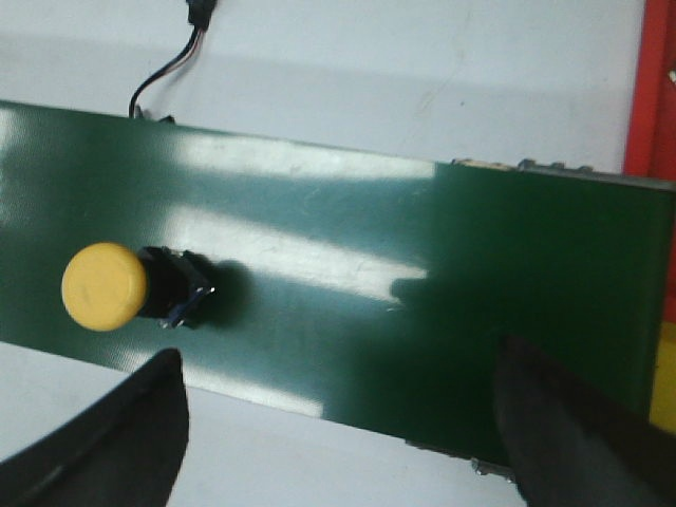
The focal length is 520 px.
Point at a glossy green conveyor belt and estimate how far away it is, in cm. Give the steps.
Location: (374, 275)
Edge pixels: (305, 413), (337, 150)
Size in pixels = √((337 - 305)² + (413 - 150)²) = 265 px
True size ≈ 14.0 cm
Depth = focal length · true size / size in pixels = 520 · 14.0 / 265 = 27.5 cm
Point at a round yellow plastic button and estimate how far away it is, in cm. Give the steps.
Location: (104, 284)
Edge pixels: (104, 243), (104, 330)
Size in pixels = 330 - 243 = 87 px
True size ≈ 3.5 cm
Depth = focal length · true size / size in pixels = 520 · 3.5 / 87 = 20.9 cm
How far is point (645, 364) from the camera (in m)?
0.248
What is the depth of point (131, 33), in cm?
39.2
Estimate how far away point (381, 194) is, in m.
0.276
